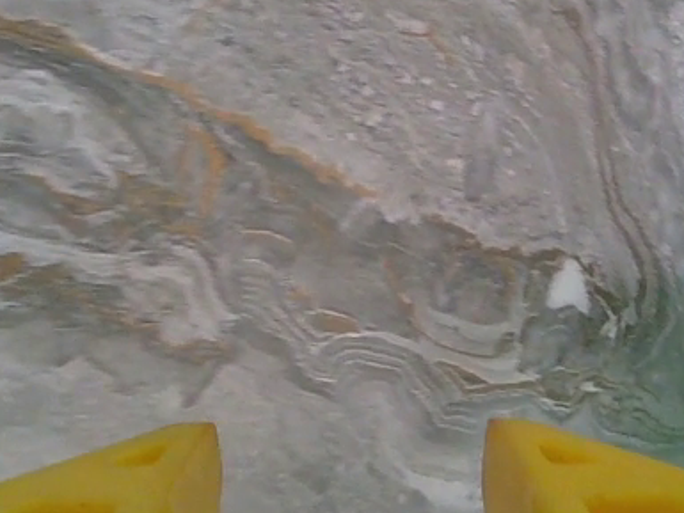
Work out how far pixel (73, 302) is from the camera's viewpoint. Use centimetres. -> 14.9
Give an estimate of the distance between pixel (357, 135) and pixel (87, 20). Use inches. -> 2.9
